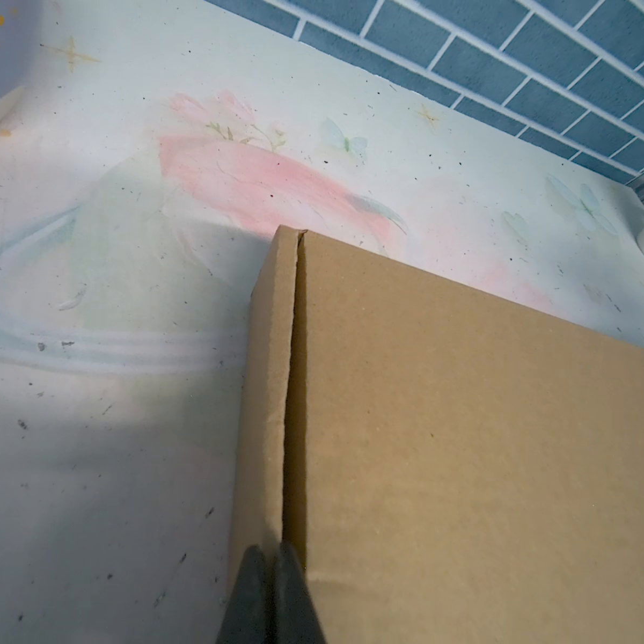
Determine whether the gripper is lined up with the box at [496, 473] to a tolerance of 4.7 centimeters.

No.

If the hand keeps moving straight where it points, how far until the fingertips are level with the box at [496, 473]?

About 1.1 inches.

